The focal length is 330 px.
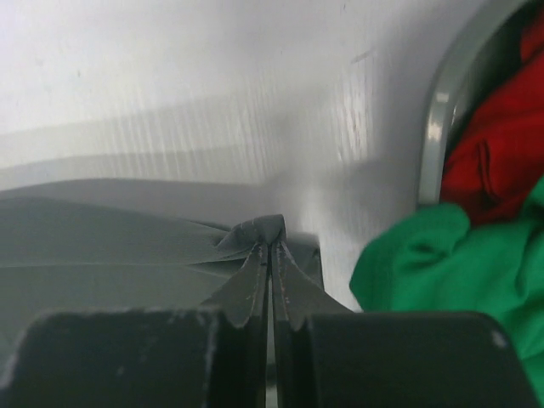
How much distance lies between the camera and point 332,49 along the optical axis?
173 mm

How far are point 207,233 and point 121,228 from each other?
0.204 feet

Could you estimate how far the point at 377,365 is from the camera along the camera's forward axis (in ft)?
0.100

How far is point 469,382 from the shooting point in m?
0.029

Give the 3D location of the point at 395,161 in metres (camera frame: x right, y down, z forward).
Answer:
(0.071, -0.026, 0.188)

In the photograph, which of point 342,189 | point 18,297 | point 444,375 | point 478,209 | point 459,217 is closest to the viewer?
point 444,375

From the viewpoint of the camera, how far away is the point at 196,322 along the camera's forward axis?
0.033 metres

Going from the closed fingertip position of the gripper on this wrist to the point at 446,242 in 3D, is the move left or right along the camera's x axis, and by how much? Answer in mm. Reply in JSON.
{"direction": "right", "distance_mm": 65}

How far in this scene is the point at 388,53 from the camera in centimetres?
17.1

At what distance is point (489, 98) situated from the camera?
0.158 metres

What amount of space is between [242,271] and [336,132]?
0.366ft

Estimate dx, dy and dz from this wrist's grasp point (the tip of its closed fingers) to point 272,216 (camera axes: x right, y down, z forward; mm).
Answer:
(2, -11, 59)

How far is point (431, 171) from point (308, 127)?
7.9cm

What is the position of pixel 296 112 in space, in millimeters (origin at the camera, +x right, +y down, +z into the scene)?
(14, -52, 186)

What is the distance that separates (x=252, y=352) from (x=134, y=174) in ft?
0.617

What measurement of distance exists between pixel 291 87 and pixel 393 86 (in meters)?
0.054

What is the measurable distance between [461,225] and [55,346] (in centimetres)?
13.1

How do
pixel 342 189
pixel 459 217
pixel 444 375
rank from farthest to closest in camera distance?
1. pixel 342 189
2. pixel 459 217
3. pixel 444 375

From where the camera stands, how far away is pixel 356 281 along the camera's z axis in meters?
0.151

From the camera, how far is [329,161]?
0.193 meters

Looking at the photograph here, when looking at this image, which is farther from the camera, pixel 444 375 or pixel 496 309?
pixel 496 309

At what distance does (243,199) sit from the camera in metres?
0.207

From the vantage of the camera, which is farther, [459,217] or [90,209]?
[90,209]

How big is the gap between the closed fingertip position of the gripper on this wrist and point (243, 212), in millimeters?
64

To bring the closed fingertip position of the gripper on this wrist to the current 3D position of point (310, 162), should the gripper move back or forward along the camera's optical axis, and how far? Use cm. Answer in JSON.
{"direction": "forward", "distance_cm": 4.5}

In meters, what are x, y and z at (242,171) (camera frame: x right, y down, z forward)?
(-0.017, -0.021, 0.201)

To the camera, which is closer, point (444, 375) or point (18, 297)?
point (444, 375)
